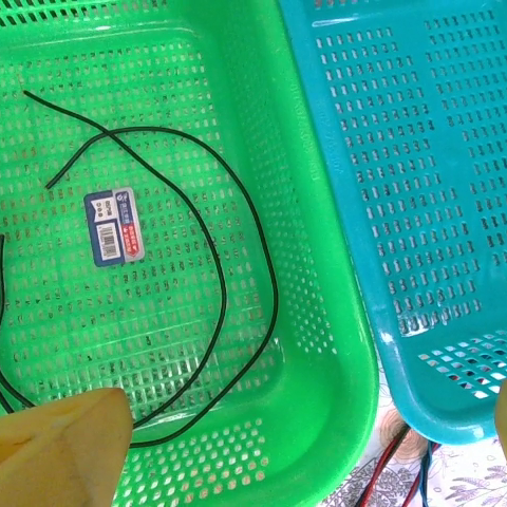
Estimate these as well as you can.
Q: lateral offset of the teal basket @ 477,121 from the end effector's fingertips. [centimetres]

14.4 to the right

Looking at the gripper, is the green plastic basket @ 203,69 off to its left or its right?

left

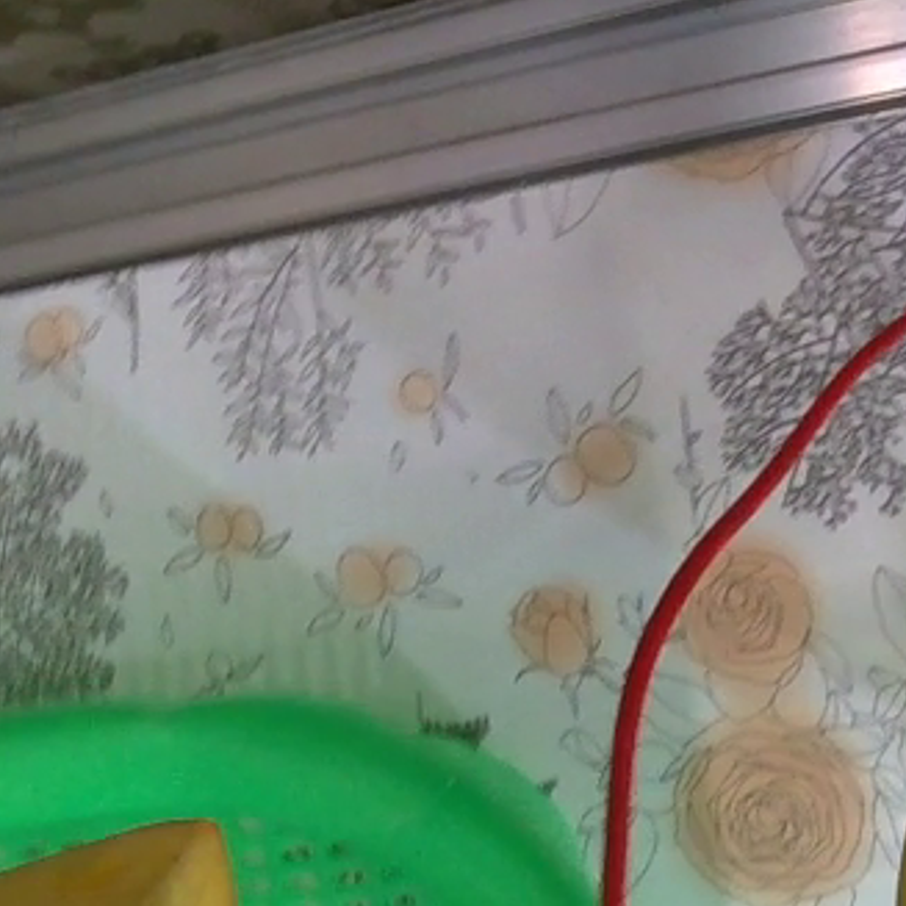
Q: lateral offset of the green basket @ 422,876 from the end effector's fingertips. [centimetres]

1.8 to the left

